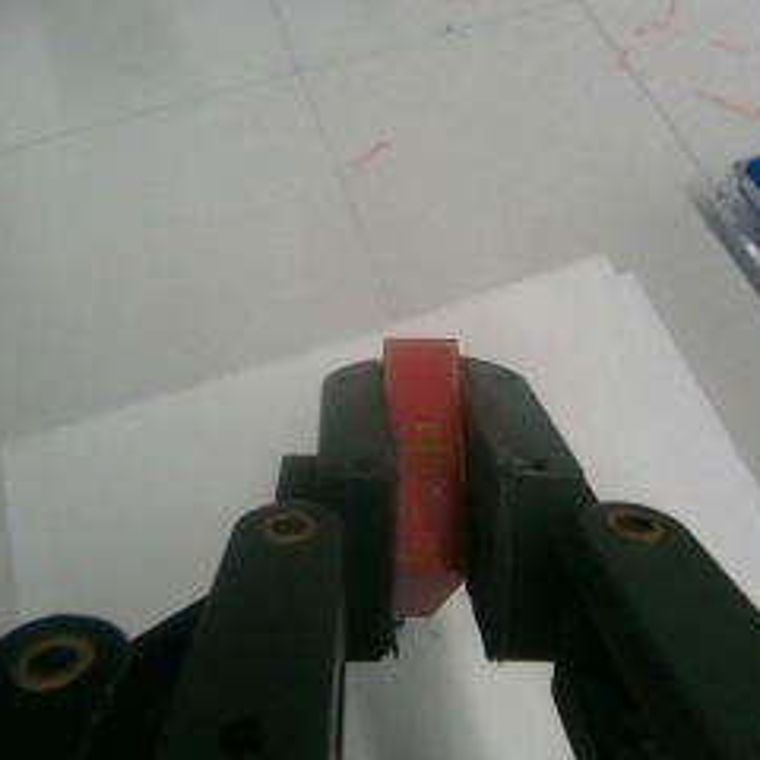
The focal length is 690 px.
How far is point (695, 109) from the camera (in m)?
0.192
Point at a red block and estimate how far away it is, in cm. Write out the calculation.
Position in the image: (419, 362)
Endpoints: (420, 341), (434, 610)
Apparent size = sqrt((434 - 420)^2 + (610 - 341)^2) = 269 px
True size ≈ 4.0 cm
Depth = focal length * true size / apparent size = 690 * 4.0 / 269 = 10.3 cm
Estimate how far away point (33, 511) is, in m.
0.151
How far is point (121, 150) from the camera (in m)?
0.200
